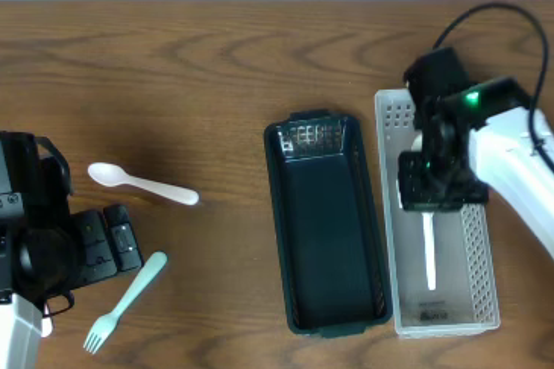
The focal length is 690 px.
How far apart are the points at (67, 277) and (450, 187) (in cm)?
40.3
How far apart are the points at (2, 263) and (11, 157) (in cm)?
11.4
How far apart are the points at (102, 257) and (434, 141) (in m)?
0.33
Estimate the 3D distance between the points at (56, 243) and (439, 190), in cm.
40.8
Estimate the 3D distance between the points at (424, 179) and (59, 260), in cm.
40.6
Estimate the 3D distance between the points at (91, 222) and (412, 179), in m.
0.36
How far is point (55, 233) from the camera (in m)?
0.59
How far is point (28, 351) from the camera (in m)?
0.46
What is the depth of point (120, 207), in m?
0.67
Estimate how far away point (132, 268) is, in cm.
66.2
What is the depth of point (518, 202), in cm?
58.7
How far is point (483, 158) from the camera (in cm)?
60.9
